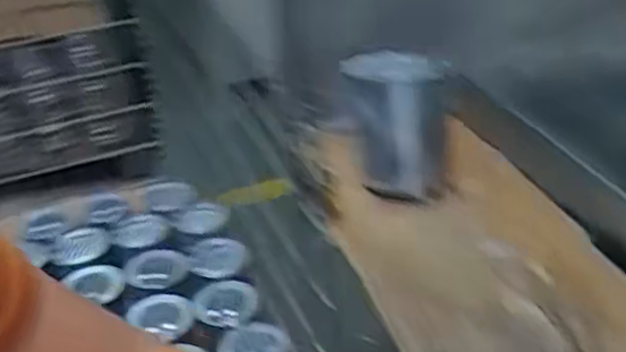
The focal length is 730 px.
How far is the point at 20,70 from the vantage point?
1911 mm

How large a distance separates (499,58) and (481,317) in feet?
1.590

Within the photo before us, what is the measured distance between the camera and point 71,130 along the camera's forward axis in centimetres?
189.5

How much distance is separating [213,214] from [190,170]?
1.859 feet

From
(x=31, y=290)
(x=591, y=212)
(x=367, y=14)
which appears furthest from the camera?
(x=367, y=14)

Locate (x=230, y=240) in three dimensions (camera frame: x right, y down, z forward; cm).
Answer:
(-12.4, 9.7, 109.3)

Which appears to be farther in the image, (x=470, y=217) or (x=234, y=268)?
(x=234, y=268)

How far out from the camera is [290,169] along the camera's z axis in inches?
28.31

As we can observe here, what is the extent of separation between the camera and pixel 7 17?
1510 mm

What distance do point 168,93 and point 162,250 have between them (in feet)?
2.133

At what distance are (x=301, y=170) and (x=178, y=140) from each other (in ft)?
3.433

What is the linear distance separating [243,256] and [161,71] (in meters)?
0.699

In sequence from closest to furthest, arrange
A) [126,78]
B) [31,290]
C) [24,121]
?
[31,290], [126,78], [24,121]

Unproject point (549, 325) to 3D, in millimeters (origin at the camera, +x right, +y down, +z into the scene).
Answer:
(179, 113, 559)

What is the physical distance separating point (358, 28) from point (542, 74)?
0.841ft

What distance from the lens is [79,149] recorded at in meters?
1.886

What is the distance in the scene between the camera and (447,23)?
2.994 ft

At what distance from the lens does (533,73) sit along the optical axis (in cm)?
98.4

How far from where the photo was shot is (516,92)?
1053 millimetres

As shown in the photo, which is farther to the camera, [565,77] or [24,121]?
[24,121]

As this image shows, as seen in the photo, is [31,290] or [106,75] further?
[106,75]

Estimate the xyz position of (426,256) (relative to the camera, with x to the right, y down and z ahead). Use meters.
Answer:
(0.099, 0.070, 0.644)

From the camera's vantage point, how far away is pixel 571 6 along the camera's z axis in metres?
0.826
